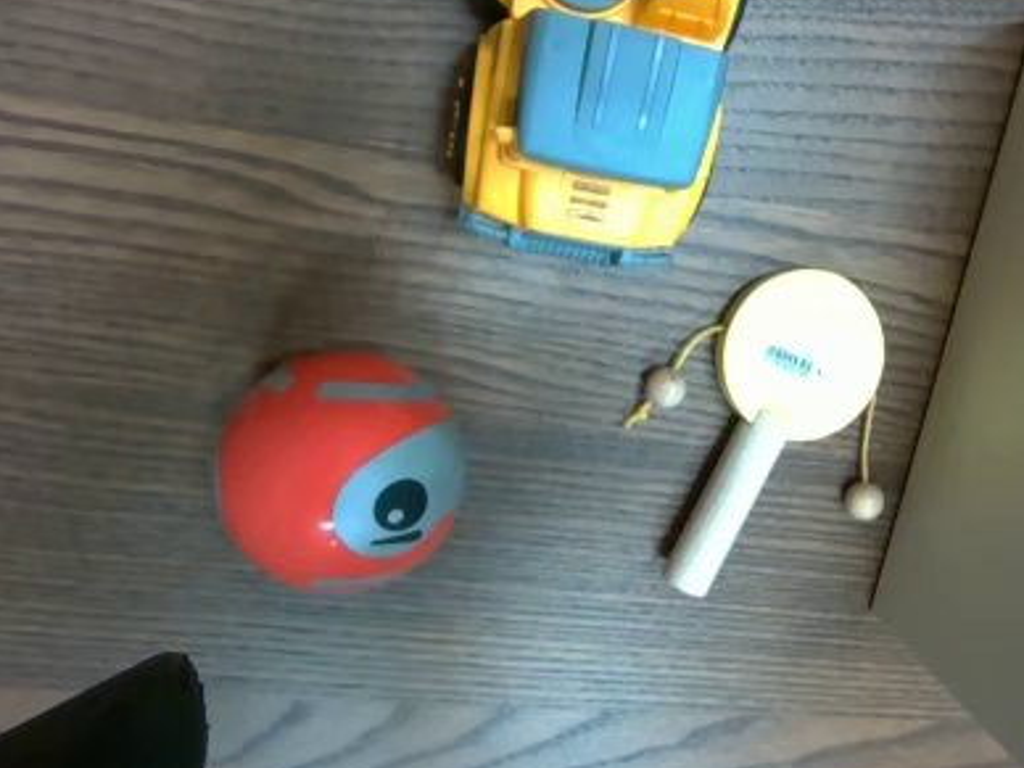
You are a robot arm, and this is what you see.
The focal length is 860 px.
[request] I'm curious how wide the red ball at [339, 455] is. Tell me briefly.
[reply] 5.3 centimetres or so.
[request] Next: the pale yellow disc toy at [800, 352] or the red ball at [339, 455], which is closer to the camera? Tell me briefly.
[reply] Looks like the red ball.
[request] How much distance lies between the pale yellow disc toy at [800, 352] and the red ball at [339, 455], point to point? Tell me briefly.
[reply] 13.1 centimetres
